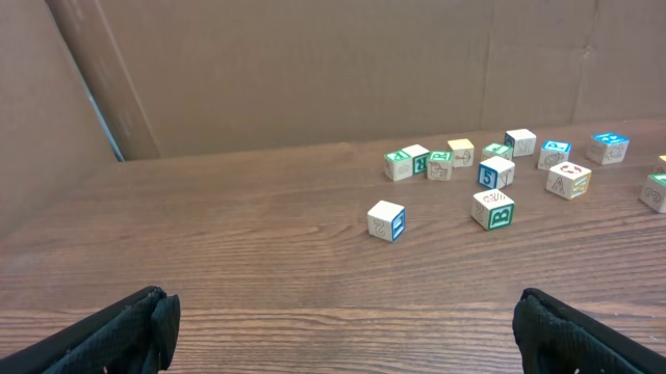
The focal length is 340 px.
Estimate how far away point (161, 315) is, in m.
0.093
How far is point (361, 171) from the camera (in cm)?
52.1
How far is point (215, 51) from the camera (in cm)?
60.7
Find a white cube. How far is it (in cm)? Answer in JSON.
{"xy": [607, 151], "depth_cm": 43.8}
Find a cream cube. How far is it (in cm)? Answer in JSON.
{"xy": [569, 177], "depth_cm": 38.2}
